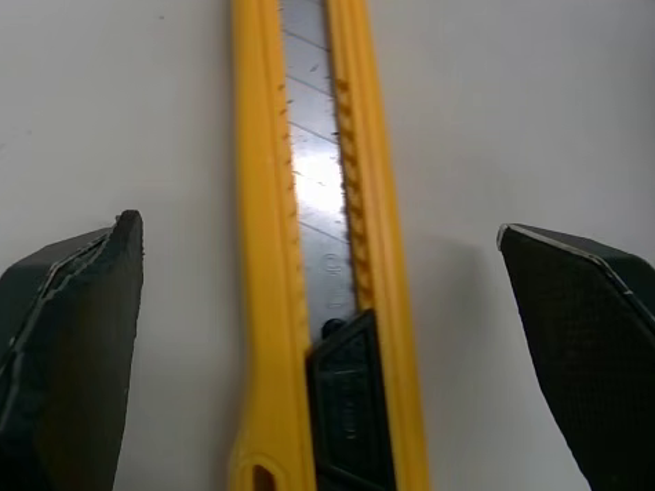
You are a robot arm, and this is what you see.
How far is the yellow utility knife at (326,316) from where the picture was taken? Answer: Estimated at 9.5 centimetres.
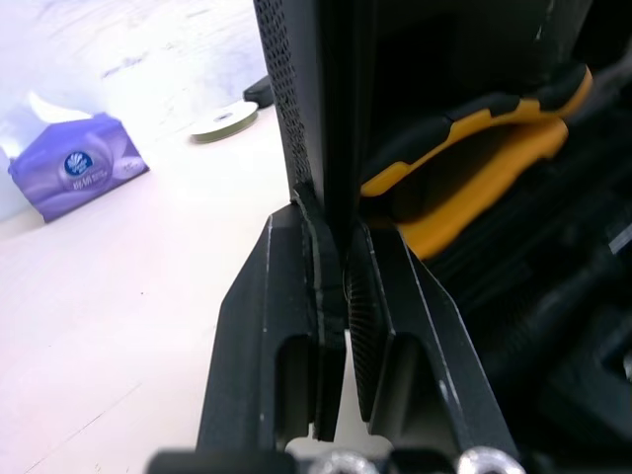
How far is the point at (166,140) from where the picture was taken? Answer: Estimated at 54.1 centimetres.
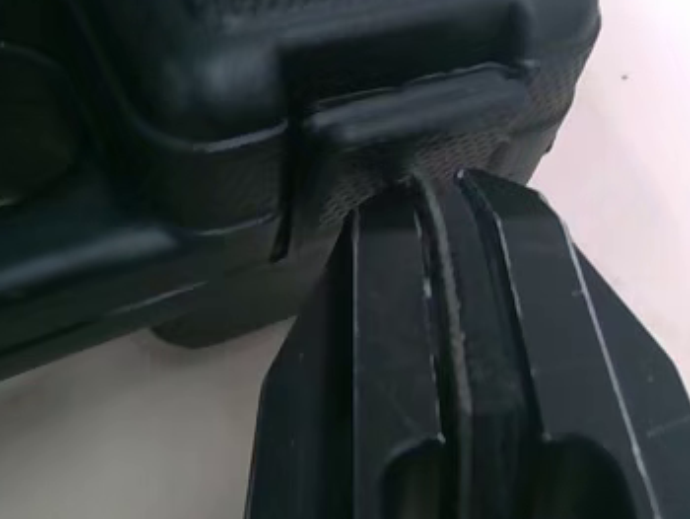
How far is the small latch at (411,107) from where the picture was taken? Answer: Estimated at 8.2 centimetres.
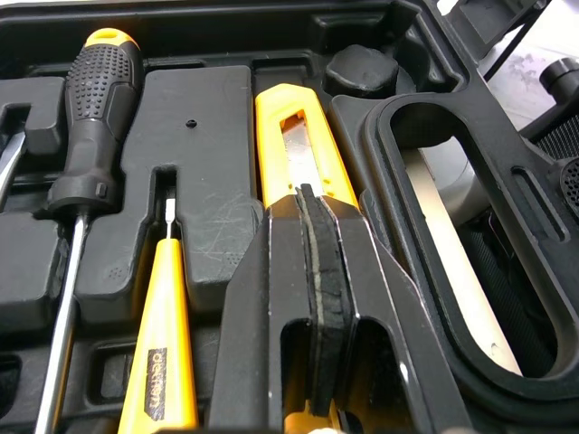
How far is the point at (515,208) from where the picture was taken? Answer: Estimated at 8.9 centimetres.
